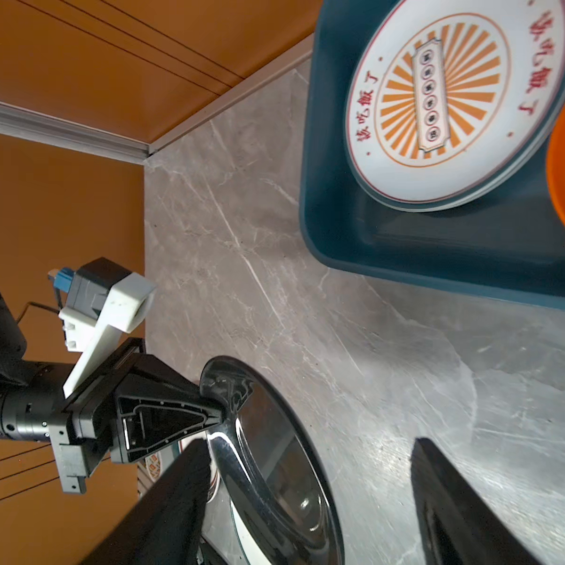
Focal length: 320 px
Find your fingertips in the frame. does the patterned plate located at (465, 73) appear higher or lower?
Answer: In the frame, the patterned plate located at (465, 73) appears higher than the fingertips.
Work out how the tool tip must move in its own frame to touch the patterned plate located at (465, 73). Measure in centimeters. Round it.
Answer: To get to the patterned plate: 13 cm right, 11 cm up and 22 cm forward.
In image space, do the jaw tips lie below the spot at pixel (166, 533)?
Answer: No.
